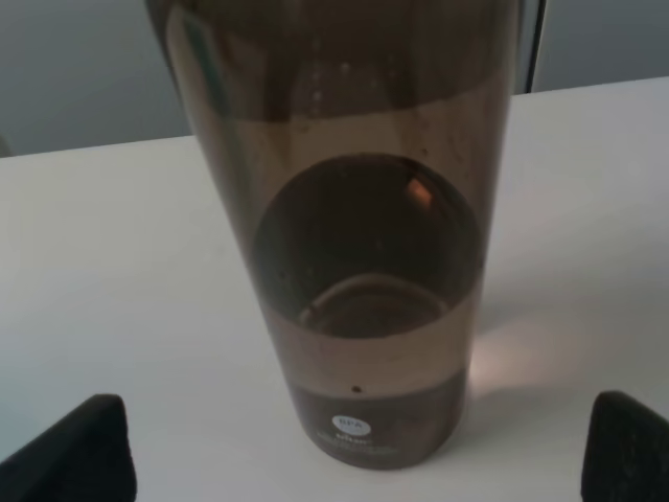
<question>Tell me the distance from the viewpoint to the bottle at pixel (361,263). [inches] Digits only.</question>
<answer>5.9</answer>
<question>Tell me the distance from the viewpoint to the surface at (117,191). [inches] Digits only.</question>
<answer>13.5</answer>
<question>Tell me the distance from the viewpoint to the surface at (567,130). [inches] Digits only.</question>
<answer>14.1</answer>
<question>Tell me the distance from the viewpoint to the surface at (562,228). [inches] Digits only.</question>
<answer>12.1</answer>
